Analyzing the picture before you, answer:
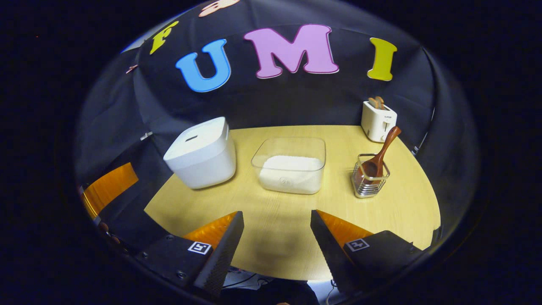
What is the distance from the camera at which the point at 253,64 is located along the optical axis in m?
0.446

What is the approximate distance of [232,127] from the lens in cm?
78.4

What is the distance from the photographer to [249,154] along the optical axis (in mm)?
599

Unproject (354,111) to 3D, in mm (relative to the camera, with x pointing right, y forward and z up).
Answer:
(443, 602, 276)

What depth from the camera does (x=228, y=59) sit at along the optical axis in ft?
1.377

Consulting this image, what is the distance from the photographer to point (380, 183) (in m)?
0.262

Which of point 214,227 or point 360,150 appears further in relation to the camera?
point 360,150

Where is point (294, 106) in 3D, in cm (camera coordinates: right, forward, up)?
(11.3, 63.2, 28.4)

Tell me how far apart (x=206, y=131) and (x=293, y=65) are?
44.8 centimetres

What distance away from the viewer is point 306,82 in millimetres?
513

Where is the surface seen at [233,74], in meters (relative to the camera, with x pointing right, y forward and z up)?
(-0.171, 0.484, 0.410)

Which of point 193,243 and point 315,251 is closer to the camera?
point 193,243

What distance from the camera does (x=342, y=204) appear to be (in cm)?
31.5

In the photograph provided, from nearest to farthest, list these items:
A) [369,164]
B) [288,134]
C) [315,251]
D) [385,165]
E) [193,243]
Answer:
[193,243] < [315,251] < [385,165] < [369,164] < [288,134]

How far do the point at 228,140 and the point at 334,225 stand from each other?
41.8 centimetres

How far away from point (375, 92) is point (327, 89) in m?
0.282

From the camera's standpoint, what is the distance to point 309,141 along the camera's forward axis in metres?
0.426

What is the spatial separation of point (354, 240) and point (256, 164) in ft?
1.142

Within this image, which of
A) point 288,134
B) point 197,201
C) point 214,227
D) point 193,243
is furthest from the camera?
point 288,134

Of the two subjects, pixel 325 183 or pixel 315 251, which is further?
pixel 325 183

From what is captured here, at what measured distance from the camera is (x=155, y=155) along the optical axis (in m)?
0.663

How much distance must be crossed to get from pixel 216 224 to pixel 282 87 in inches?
24.31

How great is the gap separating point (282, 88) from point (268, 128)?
29.6cm
